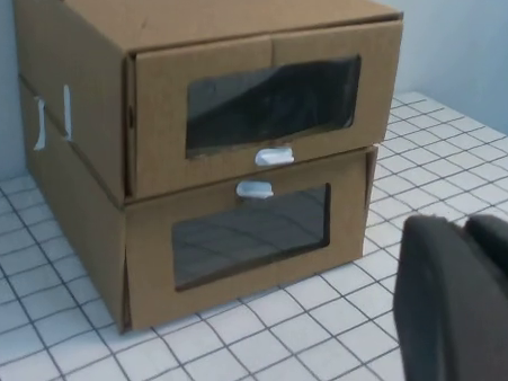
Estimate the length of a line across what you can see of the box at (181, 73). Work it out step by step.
True size ≈ 38.9 cm
Opposite edges: (29, 83), (397, 60)
Size in the image = sqrt((397 - 29)^2 + (83 - 60)^2) = 369 px
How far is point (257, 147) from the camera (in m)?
0.599
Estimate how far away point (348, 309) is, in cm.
66.3
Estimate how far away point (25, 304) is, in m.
0.656
